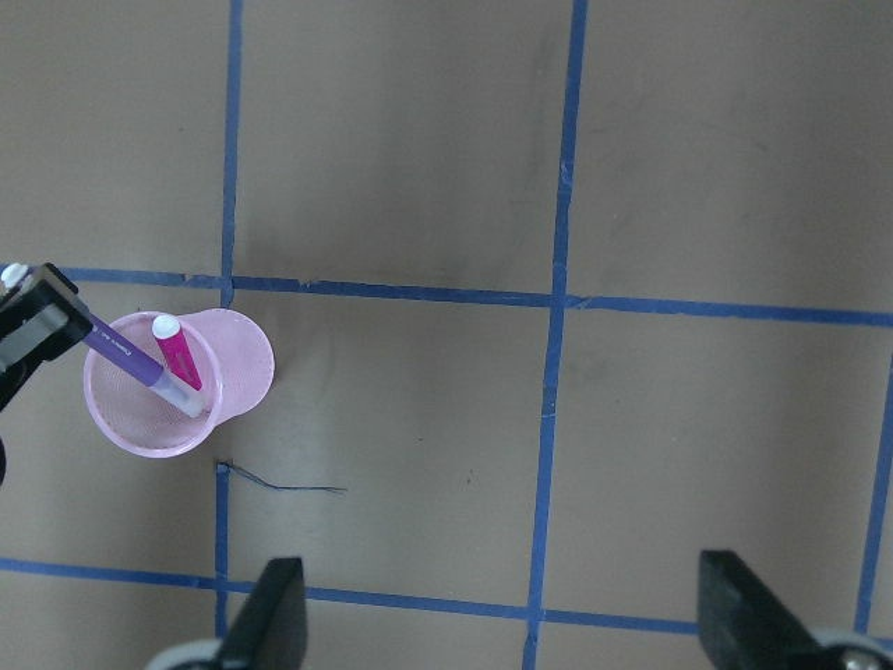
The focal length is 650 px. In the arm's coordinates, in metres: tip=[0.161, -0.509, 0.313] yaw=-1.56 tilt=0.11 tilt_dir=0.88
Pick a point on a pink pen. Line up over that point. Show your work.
Pink pen: at (165, 327)
Going straight down, the gripper lands at: (504, 395)
Offset right in the image ≈ -0.196 m
Offset up in the image ≈ 0.058 m
Image right, in the arm's axes = (cos(yaw), sin(yaw)) = (cos(-1.56), sin(-1.56)) = (0.011, -1.000)
Image up, in the arm's axes = (-sin(yaw), cos(yaw)) = (1.000, 0.011)
Move = offset right × image right + offset up × image up = -0.196 × (0.011, -1.000) + 0.058 × (1.000, 0.011) = (0.056, 0.197) m
Target = tip + move = (0.161, -0.509) + (0.056, 0.197) = (0.217, -0.312) m
Length of the move = √(0.056² + 0.197²) = 0.205 m
Lined up to begin with (within 0.02 m)? 0.205 ≥ 0.02, so no
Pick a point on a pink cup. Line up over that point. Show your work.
Pink cup: at (230, 349)
Going straight down, the gripper lands at: (504, 395)
Offset right in the image ≈ -0.176 m
Offset up in the image ≈ 0.042 m
Image right, in the arm's axes = (cos(yaw), sin(yaw)) = (cos(-1.56), sin(-1.56)) = (0.011, -1.000)
Image up, in the arm's axes = (-sin(yaw), cos(yaw)) = (1.000, 0.011)
Move = offset right × image right + offset up × image up = -0.176 × (0.011, -1.000) + 0.042 × (1.000, 0.011) = (0.040, 0.176) m
Target = tip + move = (0.161, -0.509) + (0.040, 0.176) = (0.201, -0.333) m
Length of the move = √(0.040² + 0.176²) = 0.180 m
Lined up to begin with (within 0.02 m)? 0.180 ≥ 0.02, so no
